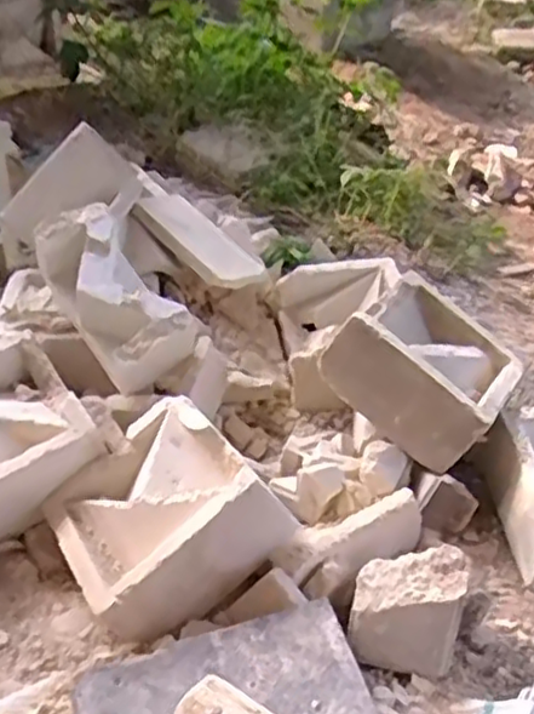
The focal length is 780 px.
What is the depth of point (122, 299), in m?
0.902
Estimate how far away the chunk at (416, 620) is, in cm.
79.5
